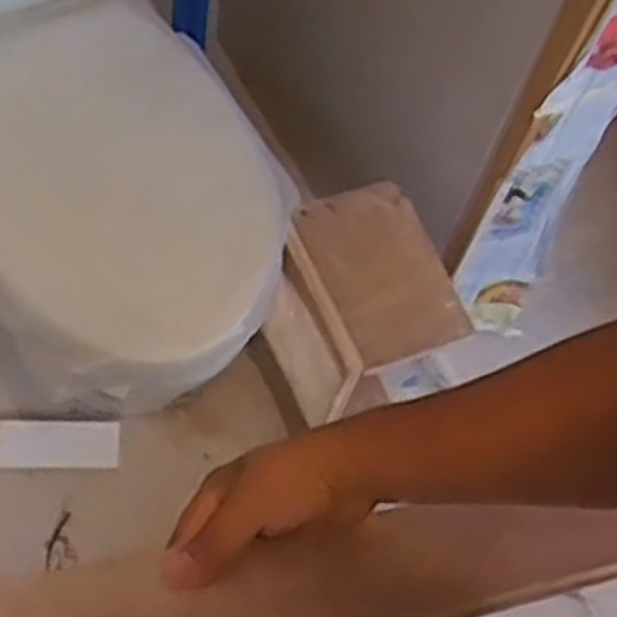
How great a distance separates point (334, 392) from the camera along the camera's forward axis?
1.223 m

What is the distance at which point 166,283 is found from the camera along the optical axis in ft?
3.842

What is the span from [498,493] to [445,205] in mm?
1155

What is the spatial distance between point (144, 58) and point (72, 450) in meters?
0.589

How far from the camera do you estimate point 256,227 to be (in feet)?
3.915

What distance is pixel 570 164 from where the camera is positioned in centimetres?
122.2

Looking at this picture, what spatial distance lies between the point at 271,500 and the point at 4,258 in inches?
26.40

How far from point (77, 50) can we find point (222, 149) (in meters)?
0.228

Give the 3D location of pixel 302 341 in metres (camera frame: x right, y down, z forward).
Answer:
(-0.008, 0.043, 1.268)

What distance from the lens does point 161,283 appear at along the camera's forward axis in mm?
1168

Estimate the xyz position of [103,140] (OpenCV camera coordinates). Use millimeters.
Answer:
(-252, -206, 1179)

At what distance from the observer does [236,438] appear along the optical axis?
1.476 metres

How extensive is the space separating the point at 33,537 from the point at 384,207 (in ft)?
2.245

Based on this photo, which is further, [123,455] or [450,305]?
[123,455]

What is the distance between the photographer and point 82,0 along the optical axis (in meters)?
1.260

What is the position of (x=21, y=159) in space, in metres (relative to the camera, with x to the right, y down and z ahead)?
(-0.345, -0.179, 1.145)

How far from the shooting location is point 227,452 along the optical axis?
4.842 ft

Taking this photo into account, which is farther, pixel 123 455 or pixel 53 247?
pixel 123 455

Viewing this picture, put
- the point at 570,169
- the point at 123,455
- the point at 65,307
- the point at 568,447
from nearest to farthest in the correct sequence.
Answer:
1. the point at 568,447
2. the point at 65,307
3. the point at 570,169
4. the point at 123,455

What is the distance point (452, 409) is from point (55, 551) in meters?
1.000

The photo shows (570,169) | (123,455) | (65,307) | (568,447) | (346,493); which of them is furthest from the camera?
(123,455)

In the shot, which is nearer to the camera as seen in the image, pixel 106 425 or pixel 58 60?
pixel 58 60

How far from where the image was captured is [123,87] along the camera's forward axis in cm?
119.6
